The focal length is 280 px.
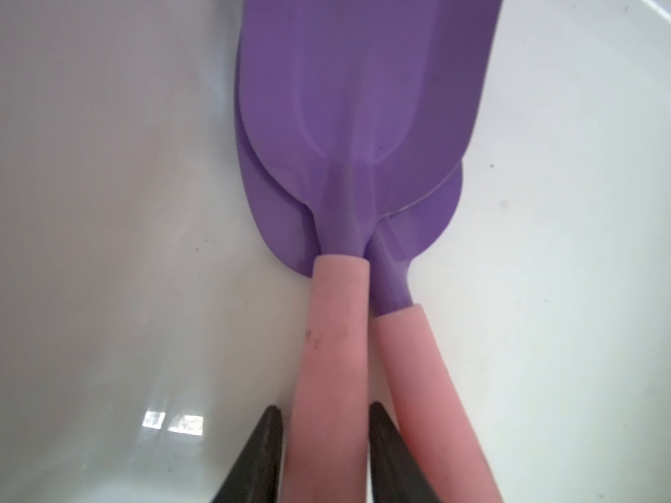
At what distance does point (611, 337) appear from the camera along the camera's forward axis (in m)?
0.120

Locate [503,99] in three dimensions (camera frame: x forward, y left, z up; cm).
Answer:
(11.0, -6.3, 5.4)

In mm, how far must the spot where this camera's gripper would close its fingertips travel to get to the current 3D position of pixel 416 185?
80

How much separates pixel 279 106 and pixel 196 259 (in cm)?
5.2

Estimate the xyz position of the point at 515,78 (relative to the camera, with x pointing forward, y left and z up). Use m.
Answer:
(0.110, -0.068, 0.061)

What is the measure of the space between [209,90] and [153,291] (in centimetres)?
6.0

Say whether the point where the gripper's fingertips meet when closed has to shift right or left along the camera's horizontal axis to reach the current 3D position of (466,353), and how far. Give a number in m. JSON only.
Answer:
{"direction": "right", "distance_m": 0.052}

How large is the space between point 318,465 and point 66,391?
74 mm

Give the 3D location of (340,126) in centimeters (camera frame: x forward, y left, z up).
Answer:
(9.4, -0.1, 3.8)

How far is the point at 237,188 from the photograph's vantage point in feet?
0.294

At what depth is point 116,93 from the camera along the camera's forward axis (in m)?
0.081

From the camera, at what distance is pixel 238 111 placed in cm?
8.7

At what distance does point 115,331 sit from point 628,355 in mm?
193

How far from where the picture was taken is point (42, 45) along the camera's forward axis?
7.8 centimetres

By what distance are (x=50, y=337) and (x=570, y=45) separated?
201 millimetres

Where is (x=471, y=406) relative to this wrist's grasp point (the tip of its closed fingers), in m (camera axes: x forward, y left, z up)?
(0.013, -0.055, -0.002)

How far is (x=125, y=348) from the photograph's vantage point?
8.1cm

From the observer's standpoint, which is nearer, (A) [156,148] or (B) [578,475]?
(A) [156,148]

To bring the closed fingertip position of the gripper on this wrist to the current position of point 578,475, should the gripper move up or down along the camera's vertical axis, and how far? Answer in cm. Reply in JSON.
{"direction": "down", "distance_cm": 3.4}

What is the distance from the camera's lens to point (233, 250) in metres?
0.088

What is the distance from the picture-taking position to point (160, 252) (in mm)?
83

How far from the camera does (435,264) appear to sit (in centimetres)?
10.4

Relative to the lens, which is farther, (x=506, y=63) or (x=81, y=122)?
(x=506, y=63)

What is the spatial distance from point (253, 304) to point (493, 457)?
0.107 meters

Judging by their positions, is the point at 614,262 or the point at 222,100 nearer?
the point at 222,100
